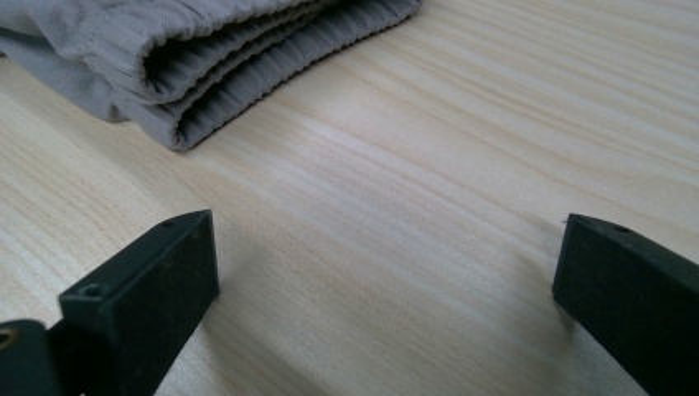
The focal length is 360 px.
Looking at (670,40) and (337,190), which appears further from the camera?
(670,40)

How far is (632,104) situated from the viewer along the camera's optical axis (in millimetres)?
126

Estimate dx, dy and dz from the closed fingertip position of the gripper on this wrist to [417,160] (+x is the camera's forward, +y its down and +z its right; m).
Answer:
(0.004, -0.019, 0.014)

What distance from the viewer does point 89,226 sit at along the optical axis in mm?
107

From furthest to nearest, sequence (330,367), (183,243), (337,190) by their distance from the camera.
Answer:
(337,190)
(330,367)
(183,243)

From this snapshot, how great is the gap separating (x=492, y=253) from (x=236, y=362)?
0.244 ft

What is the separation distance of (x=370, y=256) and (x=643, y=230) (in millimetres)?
81

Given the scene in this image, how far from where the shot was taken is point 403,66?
13.6 cm

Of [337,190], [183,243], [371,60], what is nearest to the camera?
[183,243]

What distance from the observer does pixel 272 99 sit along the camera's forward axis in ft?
0.423

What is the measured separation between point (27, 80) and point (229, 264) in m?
0.114

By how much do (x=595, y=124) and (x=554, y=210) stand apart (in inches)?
1.56

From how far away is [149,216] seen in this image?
0.108 m

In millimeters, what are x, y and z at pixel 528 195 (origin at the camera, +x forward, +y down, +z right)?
(110, -1, 55)

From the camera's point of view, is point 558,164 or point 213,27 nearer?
point 213,27

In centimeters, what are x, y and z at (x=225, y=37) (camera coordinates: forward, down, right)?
(9.4, -4.2, -3.3)

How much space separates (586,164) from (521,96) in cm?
3.2

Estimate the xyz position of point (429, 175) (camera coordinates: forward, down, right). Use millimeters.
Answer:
(114, -7, 26)

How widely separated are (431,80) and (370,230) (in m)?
0.064

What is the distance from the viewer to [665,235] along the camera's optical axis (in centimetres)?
10.3

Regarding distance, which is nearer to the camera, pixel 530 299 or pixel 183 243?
pixel 183 243

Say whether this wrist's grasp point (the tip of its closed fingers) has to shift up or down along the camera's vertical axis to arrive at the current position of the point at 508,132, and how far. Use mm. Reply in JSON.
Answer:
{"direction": "up", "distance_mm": 29}

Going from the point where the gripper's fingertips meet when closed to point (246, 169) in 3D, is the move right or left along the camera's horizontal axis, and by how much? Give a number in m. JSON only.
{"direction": "left", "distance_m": 0.042}

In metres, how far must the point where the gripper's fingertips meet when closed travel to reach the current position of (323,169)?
0.023

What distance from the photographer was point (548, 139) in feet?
0.393

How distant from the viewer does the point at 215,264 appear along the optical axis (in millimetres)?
84

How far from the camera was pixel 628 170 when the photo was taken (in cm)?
11.4
